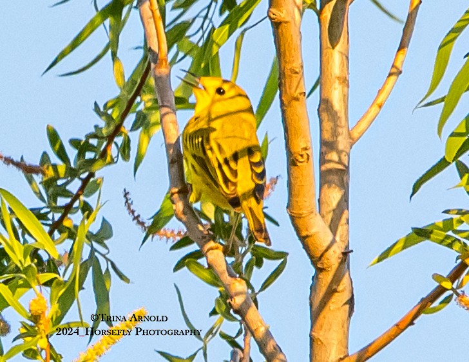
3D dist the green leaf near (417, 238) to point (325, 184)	6.8 cm
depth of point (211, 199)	99.5 cm
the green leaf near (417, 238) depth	76.6 cm
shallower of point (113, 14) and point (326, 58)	point (326, 58)
